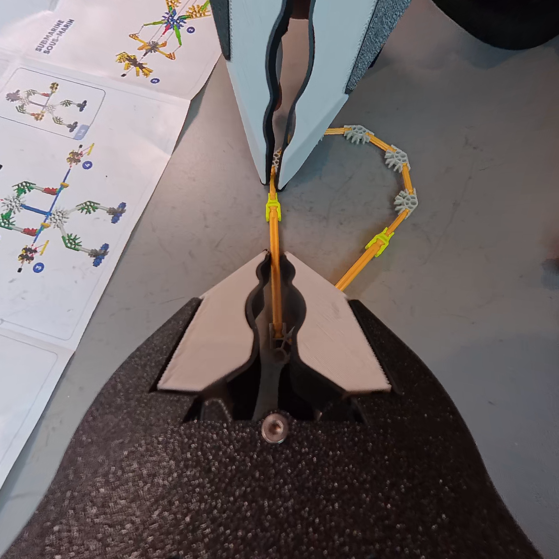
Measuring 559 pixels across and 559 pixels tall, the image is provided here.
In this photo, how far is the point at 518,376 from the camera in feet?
0.470

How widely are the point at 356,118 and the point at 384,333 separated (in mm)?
178

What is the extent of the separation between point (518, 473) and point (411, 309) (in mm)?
104

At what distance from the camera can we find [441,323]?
0.491 feet

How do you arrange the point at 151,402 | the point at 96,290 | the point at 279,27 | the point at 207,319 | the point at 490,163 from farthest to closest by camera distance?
the point at 490,163, the point at 96,290, the point at 279,27, the point at 207,319, the point at 151,402

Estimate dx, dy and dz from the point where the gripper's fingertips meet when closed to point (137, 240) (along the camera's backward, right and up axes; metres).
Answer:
(-0.004, -0.095, 0.012)

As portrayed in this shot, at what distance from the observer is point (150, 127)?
17.4 centimetres

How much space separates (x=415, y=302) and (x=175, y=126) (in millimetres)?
212

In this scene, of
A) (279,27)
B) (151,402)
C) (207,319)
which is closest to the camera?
(151,402)

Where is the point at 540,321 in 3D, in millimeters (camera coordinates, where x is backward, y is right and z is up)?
(-151, 168, -27)

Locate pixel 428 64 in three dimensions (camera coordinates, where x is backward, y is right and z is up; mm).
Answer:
(-196, 124, 180)

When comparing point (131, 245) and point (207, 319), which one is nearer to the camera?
point (207, 319)

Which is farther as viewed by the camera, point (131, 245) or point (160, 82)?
point (160, 82)

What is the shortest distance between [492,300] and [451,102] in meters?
0.160

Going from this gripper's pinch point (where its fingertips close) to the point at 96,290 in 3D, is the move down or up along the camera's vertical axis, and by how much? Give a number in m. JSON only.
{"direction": "down", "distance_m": 0.021}

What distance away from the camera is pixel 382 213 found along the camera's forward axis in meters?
0.166

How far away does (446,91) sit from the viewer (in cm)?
19.1

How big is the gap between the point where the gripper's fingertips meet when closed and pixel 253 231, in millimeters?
27

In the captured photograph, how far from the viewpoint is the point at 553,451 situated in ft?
0.441

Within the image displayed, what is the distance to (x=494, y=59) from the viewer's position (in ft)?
0.652

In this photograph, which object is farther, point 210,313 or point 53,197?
point 53,197

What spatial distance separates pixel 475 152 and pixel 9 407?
13.66 inches

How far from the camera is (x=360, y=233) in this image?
0.532 ft

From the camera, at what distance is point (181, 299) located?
149 mm

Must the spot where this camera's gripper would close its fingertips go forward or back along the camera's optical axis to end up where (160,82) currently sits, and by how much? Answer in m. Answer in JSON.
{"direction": "forward", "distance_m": 0.031}

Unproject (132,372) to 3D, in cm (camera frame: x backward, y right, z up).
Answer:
(-6.8, -4.3, -2.7)

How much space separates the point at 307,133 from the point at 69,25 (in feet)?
0.775
